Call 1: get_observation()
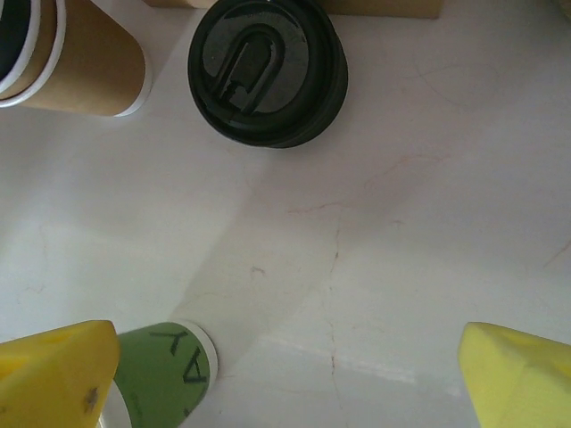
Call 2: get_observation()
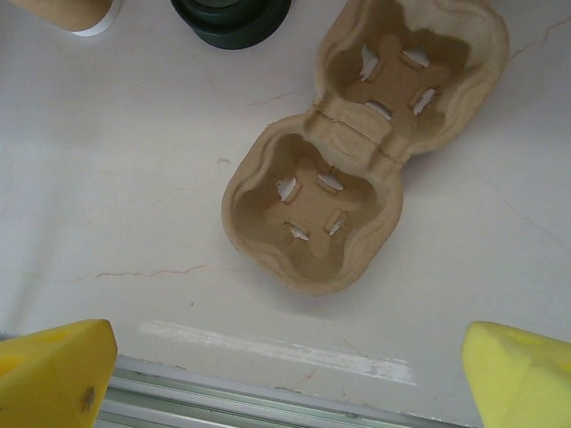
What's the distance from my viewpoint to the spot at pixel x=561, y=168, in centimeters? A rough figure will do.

24 cm

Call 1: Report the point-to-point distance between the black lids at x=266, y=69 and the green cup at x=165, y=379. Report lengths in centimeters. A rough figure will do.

18 cm

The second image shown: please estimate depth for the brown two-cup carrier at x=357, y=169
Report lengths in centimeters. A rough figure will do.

23 cm

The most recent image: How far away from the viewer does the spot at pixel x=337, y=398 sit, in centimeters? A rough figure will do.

26 cm

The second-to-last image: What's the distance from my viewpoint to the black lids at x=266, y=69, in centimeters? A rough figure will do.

19 cm

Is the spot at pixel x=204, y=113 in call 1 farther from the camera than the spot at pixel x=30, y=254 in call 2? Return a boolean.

false

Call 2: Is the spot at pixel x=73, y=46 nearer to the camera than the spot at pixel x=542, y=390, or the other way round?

the spot at pixel x=542, y=390

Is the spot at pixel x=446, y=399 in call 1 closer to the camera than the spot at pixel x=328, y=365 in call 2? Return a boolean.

true

